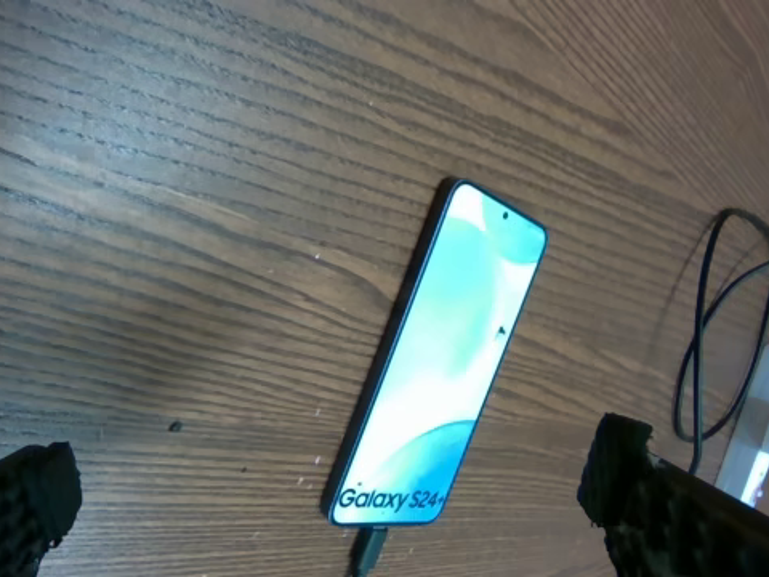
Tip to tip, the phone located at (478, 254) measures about 155 mm.
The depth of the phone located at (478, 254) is 228 mm.
